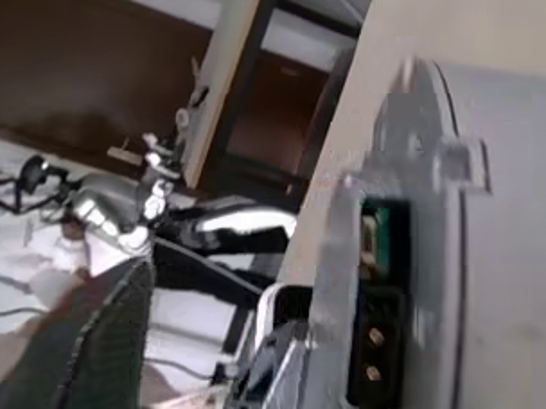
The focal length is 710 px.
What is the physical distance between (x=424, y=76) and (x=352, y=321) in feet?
0.11

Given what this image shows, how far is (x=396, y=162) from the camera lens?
97 millimetres

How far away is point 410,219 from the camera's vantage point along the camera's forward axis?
9.1cm

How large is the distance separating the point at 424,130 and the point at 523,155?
0.01 metres

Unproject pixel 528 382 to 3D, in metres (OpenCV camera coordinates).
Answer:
(0.025, 0.018, 0.069)

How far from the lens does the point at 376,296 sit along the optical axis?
0.299 ft

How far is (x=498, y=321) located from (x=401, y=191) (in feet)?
0.09

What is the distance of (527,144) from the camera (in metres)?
0.08

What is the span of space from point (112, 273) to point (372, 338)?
3.8 centimetres

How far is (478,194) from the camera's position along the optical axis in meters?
0.08

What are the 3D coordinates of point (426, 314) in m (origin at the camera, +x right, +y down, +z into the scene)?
(0.017, 0.012, 0.079)

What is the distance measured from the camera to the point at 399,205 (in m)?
0.09

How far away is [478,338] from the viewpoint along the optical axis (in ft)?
0.23

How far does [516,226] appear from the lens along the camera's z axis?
74 millimetres

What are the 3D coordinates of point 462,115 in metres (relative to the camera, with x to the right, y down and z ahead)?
(0.023, -0.011, 0.084)

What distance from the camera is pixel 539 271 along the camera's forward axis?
0.234 ft
